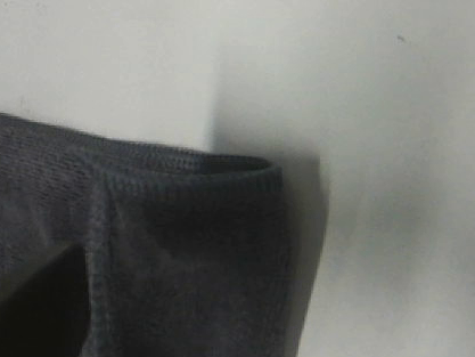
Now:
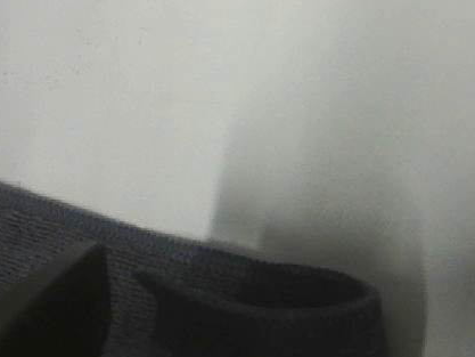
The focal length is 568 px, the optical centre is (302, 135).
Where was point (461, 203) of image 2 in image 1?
[363, 95]
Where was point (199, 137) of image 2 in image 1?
[155, 49]
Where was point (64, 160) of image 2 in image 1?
[53, 75]
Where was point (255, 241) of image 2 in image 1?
[201, 137]
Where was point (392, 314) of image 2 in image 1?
[308, 194]
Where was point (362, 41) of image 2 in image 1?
out of view
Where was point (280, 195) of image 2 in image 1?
[219, 96]
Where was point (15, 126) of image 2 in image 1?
[16, 48]
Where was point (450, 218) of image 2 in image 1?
[353, 109]
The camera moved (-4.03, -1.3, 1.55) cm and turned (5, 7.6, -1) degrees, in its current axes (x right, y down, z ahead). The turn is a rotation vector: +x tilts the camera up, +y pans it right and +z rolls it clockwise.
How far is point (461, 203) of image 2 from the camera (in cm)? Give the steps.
In image 1: (363, 95)
Lens distortion: small
Corrected for the turn = (363, 95) rotated by (-5, -7.6, 1) degrees = (288, 145)
Parallax in x = 288 − 461 = -173 px
Pixels from centre = 288 − 302 = -14 px
Depth = (focal length × move right − pixels from centre × move ahead) / parallax = (568 × (-4.03) − (-14) × 1.55) / (-173) = (-2289.04 − (-21.7)) / (-173) = -2267.34 / (-173) = 13.1 cm
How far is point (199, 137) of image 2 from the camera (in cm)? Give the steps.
In image 1: (155, 49)
Lens distortion: small
Corrected for the turn = (155, 49) rotated by (-5, -7.6, 1) degrees = (74, 93)
Parallax in x = 74 − 199 = -125 px
Pixels from centre = 74 − 302 = -228 px
Depth = (focal length × move right − pixels from centre × move ahead) / parallax = (568 × (-4.03) − (-228) × 1.55) / (-125) = (-2289.04 − (-353.4)) / (-125) = -1935.64 / (-125) = 15.5 cm
